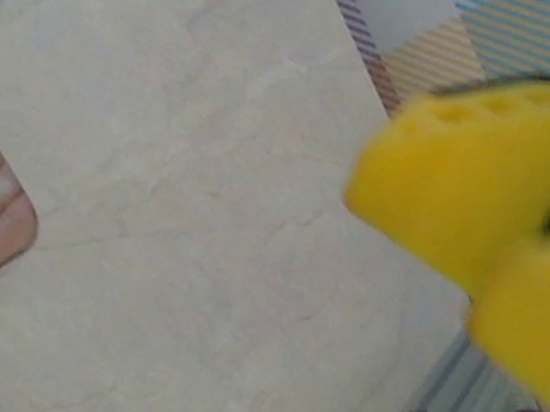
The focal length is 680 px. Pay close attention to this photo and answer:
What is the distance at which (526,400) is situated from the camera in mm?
705

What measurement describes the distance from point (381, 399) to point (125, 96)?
0.975ft

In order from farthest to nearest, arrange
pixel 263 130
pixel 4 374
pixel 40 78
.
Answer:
pixel 263 130 → pixel 40 78 → pixel 4 374

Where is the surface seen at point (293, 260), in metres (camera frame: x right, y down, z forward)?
(0.013, 0.040, 0.494)

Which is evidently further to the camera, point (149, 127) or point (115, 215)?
point (149, 127)

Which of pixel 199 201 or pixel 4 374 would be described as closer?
pixel 4 374

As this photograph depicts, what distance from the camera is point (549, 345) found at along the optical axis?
0.319 feet

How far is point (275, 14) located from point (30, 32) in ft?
0.778

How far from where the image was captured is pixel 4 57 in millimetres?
365

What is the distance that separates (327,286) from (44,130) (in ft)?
0.798

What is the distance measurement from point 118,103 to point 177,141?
0.154 feet

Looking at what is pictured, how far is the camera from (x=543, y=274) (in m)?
0.096

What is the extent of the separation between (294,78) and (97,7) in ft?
0.608

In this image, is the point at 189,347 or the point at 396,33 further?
the point at 396,33

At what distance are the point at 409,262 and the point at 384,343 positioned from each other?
3.65 inches

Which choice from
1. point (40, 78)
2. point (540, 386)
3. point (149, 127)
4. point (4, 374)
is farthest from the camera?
point (149, 127)

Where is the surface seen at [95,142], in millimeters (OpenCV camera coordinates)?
(-104, -36, 394)

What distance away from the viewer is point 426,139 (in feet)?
0.475

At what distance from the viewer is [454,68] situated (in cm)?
67.1

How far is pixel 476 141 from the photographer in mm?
149

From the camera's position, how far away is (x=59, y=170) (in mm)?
371

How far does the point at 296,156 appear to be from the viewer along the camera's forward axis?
1.749 feet

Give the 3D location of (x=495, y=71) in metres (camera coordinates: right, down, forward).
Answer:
(0.204, -0.123, 0.652)
